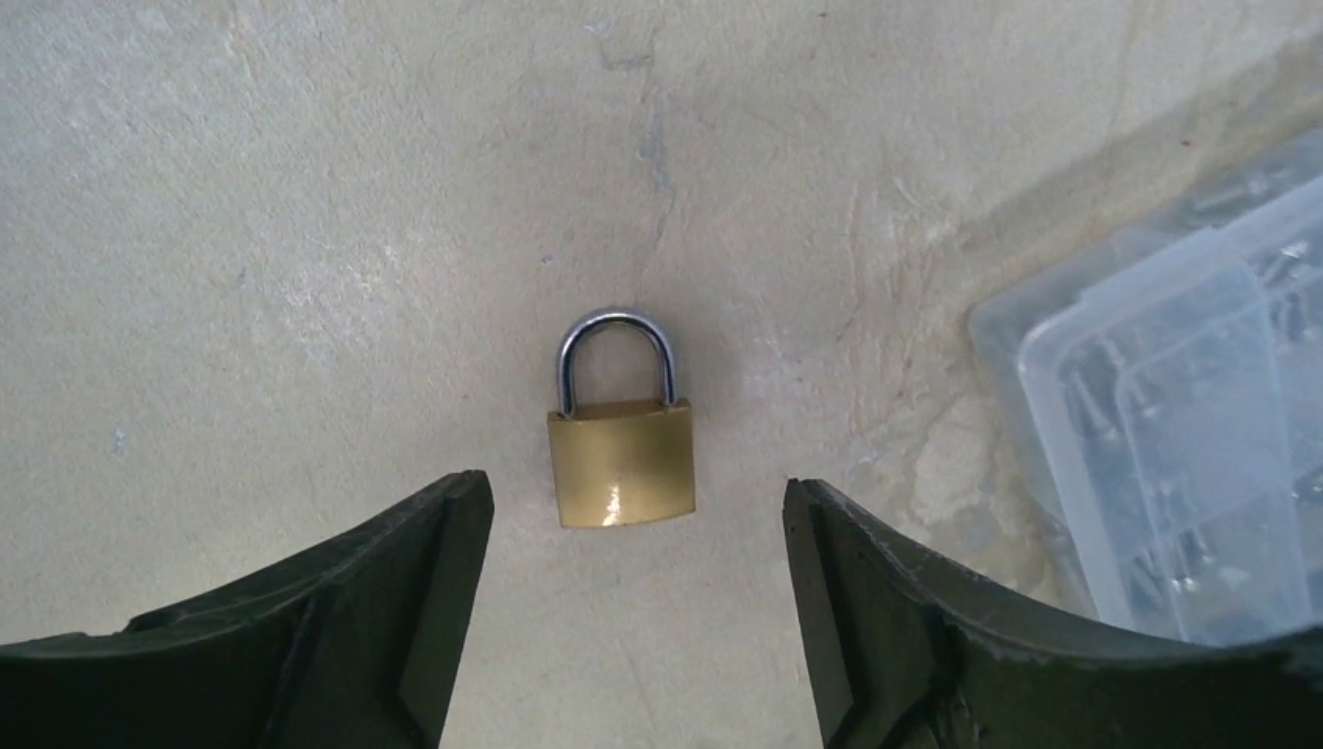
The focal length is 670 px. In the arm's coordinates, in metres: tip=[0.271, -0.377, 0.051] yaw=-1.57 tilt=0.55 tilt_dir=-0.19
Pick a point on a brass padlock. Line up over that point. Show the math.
Brass padlock: pixel (621, 443)
Spot straight below the gripper: (629, 447)
Gap right in the image: about -0.002 m
Gap up in the image: about 0.000 m
Image right, in the arm's axes = (cos(yaw), sin(yaw)) = (cos(-1.57), sin(-1.57)) = (0.001, -1.000)
Image up, in the arm's axes = (-sin(yaw), cos(yaw)) = (1.000, 0.001)
Move = gap right * image right + gap up * image up = -0.002 * (0.001, -1.000) + 0.000 * (1.000, 0.001) = (0.000, 0.002) m
Goal = tip + move = (0.271, -0.377) + (0.000, 0.002) = (0.271, -0.375) m
Length of the move = sqrt(0.000^2 + 0.002^2) = 0.002 m
Lined up to begin with (within 0.02 m)? 0.002 < 0.02, so yes
